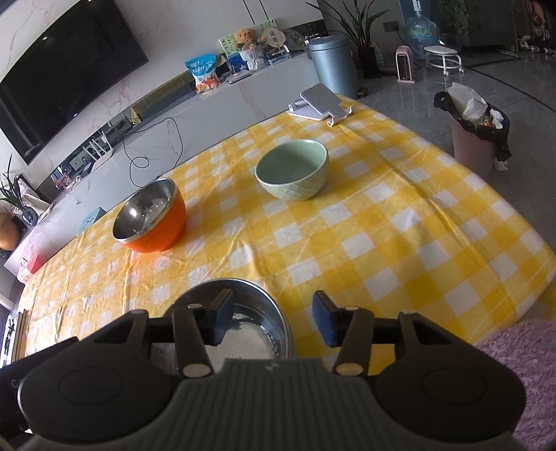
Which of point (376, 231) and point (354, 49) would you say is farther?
point (354, 49)

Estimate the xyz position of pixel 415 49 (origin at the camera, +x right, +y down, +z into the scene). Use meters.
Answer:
(1.103, -1.432, 1.414)

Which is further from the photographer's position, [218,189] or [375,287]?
[218,189]

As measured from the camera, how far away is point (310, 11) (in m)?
1.258

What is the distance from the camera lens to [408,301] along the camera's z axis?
0.681 ft

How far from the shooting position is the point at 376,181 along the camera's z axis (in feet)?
1.032

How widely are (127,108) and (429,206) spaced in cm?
180.2

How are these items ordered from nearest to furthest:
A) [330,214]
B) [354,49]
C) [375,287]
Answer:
1. [375,287]
2. [330,214]
3. [354,49]

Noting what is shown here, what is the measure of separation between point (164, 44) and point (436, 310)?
1766mm

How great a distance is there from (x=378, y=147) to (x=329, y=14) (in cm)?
164.7

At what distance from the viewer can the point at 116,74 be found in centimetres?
112.8

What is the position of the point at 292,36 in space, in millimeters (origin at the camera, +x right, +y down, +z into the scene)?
(119, -1272, 1329)

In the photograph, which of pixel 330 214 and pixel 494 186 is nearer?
pixel 330 214

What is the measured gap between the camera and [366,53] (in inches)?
53.65

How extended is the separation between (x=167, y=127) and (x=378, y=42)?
1685 millimetres

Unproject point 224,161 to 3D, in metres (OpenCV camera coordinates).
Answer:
(-0.095, -0.139, 0.485)

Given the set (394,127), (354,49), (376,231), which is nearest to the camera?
(376,231)

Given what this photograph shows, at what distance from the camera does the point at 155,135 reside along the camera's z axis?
1.349 m

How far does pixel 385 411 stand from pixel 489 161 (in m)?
0.951

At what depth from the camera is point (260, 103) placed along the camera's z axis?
1421 mm

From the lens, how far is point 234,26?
4.038 ft

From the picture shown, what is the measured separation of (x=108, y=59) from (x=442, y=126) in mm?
1831

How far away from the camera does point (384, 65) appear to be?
57.92 inches
